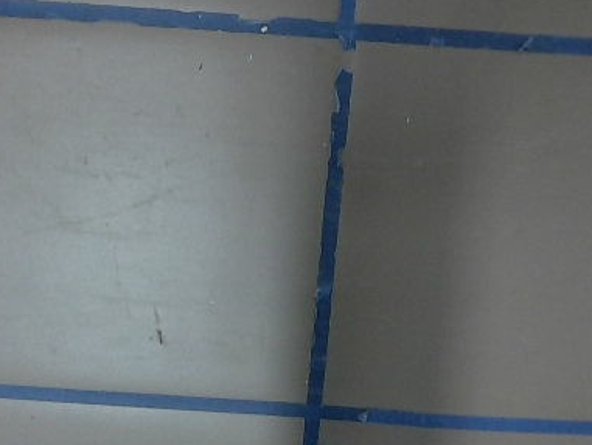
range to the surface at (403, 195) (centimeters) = 45
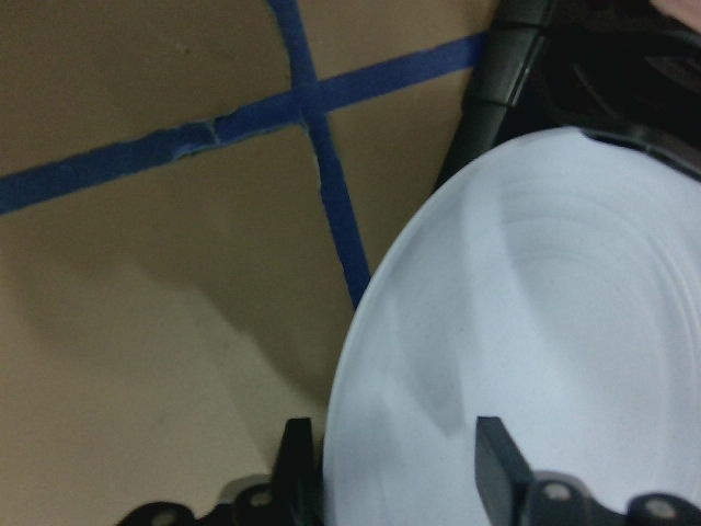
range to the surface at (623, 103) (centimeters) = 15
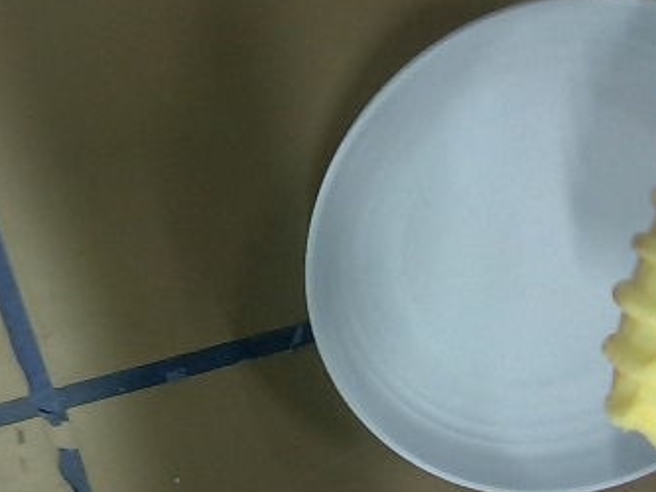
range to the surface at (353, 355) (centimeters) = 36
